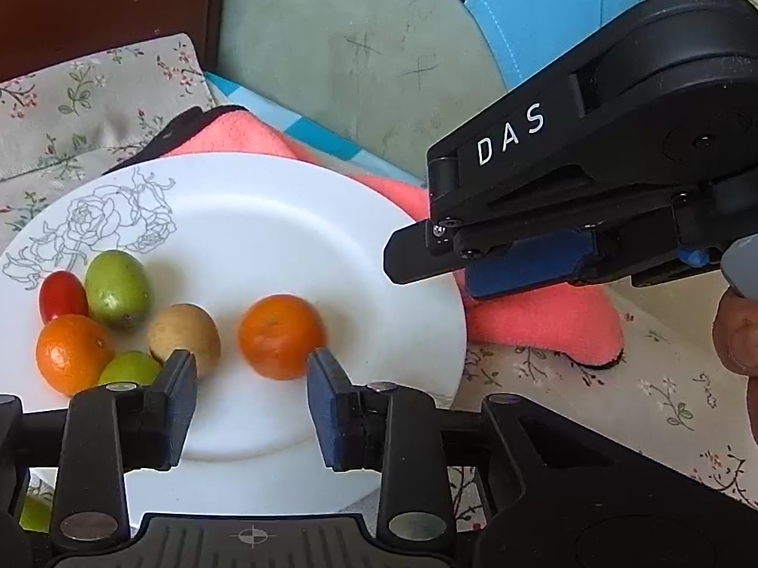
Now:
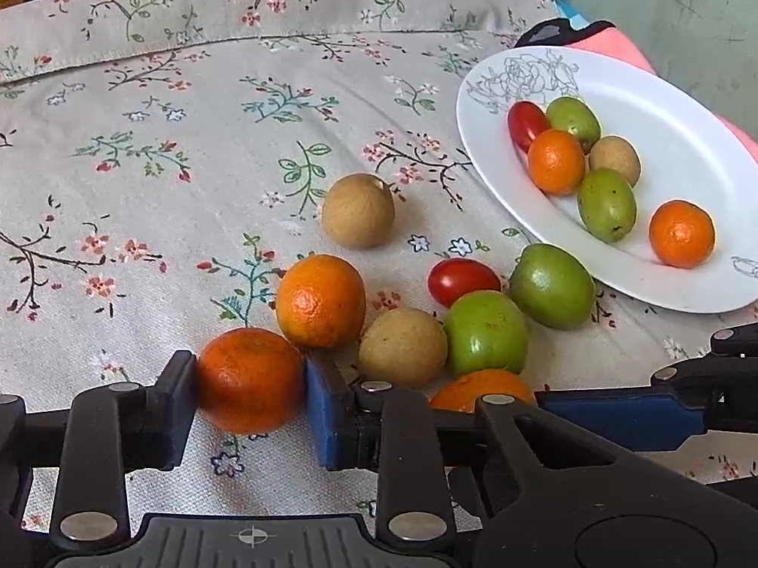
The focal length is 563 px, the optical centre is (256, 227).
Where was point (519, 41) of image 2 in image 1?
[139, 152]
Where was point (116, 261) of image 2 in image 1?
out of view
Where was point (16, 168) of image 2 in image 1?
out of view
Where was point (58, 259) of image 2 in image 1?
out of view
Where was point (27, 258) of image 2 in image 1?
out of view
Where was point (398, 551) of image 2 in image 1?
on the gripper
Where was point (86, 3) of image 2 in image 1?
out of view
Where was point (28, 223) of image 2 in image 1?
out of view
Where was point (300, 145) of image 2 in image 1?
out of view
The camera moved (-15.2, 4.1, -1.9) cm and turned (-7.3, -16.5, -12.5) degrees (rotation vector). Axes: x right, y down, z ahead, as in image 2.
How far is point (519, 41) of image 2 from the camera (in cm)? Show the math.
Match in image 1: (139, 152)
Lens distortion: too large to triangulate
Estimated depth: about 38.1 cm
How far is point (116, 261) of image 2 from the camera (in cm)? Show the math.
Match in image 1: out of view, so can't triangulate
Estimated depth: about 20.2 cm
